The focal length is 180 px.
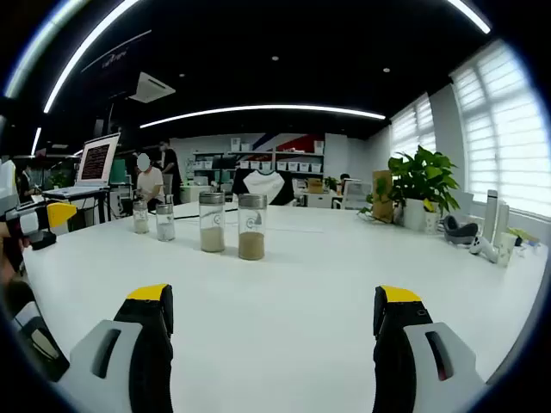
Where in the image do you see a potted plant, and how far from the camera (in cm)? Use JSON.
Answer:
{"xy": [422, 185], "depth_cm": 52.1}

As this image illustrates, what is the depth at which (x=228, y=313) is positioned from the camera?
0.174 meters

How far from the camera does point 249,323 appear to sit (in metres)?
0.161

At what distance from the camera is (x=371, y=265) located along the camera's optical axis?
310 millimetres

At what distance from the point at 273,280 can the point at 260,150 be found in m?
5.154

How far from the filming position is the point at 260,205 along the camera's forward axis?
32.0 cm

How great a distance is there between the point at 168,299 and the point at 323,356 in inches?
5.29

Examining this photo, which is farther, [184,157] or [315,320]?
[184,157]

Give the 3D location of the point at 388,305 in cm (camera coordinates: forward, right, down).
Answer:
(6.8, 5.8, 5.0)

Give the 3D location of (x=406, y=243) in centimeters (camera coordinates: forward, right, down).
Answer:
(42.9, 39.7, 11.2)

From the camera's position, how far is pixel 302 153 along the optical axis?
485.9 cm

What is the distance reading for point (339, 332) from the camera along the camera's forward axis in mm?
145

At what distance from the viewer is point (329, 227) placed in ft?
2.058

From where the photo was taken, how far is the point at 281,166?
16.424 feet

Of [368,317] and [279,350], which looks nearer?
[279,350]

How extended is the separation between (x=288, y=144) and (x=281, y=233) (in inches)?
189.29

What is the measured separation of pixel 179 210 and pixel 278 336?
2.639 ft

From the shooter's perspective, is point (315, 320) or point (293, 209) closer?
point (315, 320)
